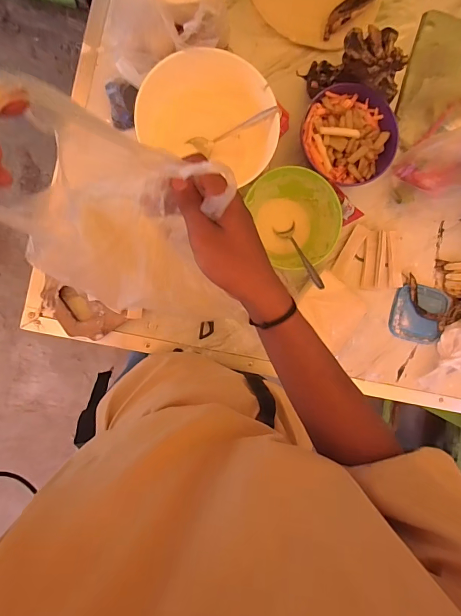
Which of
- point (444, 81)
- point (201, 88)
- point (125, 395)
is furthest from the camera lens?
point (444, 81)

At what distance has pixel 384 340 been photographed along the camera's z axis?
0.644 meters

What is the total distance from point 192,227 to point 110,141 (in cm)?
8.5

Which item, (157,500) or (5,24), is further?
(5,24)

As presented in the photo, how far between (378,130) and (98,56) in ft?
1.499

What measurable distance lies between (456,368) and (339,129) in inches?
17.93

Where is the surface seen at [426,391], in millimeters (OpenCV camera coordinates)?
(346, 147, 655)

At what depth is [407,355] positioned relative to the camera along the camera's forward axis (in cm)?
65.6

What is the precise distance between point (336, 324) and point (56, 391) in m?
1.157

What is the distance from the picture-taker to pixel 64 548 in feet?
0.756

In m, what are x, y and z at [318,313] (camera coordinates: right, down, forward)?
(0.139, 0.008, 0.587)

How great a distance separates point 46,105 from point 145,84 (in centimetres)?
38.0

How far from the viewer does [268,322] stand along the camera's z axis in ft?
1.012

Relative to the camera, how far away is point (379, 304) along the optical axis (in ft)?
2.082

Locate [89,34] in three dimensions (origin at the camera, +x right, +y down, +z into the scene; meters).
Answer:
(-0.217, -0.423, 0.572)

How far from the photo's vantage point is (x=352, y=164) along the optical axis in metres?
0.578

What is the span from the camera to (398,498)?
0.265m

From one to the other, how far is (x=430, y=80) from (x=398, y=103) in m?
0.059

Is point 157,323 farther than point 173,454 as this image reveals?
Yes

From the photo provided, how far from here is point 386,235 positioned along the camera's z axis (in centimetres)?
63.2

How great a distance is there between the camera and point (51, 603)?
0.202 metres

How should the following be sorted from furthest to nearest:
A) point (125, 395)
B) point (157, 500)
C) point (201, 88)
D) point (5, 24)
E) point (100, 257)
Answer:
point (5, 24) > point (201, 88) > point (125, 395) > point (100, 257) > point (157, 500)

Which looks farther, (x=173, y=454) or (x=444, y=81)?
(x=444, y=81)
